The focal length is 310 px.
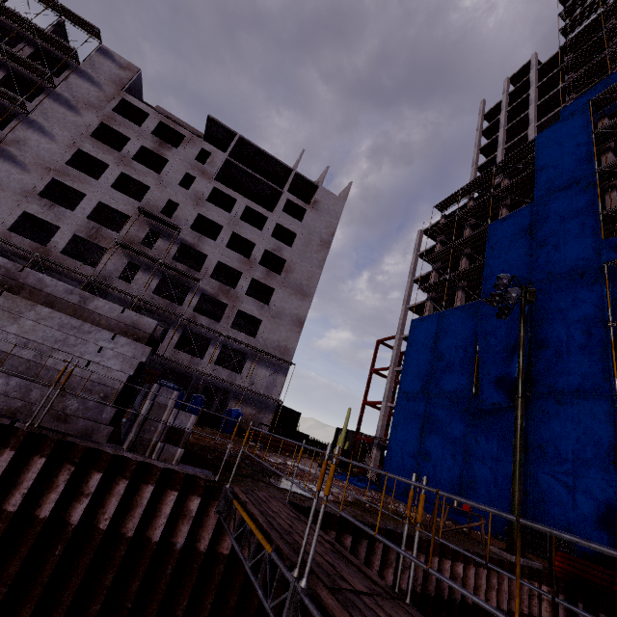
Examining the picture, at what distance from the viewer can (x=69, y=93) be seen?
100 feet

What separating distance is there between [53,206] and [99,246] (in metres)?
4.63

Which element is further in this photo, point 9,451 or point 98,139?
point 98,139

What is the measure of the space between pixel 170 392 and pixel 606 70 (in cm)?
5354

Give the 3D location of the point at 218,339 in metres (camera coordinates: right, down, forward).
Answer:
(-9.04, 3.14, 30.95)

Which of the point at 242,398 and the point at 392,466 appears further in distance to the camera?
the point at 242,398

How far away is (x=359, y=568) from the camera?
4.28 meters

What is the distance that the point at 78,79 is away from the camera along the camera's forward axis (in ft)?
103

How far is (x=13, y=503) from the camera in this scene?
5406 mm

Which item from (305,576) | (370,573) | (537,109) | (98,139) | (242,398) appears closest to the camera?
(305,576)

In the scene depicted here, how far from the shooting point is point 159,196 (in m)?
31.9

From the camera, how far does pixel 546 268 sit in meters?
21.5

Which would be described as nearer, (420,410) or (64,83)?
(420,410)

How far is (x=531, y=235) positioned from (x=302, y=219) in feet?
87.8

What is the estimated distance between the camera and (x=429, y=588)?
27.7ft

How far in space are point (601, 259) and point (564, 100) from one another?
32645mm

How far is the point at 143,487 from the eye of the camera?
20.7 feet

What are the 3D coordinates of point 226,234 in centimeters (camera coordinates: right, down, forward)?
(-910, -814, 3406)

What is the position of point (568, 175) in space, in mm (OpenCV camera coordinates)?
(19528, -9963, 23188)

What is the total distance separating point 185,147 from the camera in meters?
34.5

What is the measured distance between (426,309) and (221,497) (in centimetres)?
3095

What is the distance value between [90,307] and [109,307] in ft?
1.34

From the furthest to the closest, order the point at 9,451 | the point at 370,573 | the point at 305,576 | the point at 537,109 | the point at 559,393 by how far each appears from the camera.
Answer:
1. the point at 537,109
2. the point at 559,393
3. the point at 9,451
4. the point at 370,573
5. the point at 305,576
